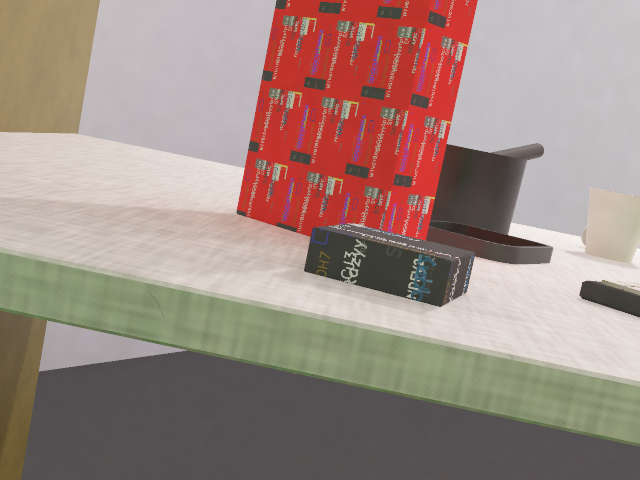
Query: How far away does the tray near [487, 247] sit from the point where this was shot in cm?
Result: 77.8 cm.
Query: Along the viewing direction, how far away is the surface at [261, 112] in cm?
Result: 72.5 cm.
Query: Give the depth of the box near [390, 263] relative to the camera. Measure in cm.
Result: 49.9 cm.
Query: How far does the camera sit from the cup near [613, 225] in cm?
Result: 103.3 cm.
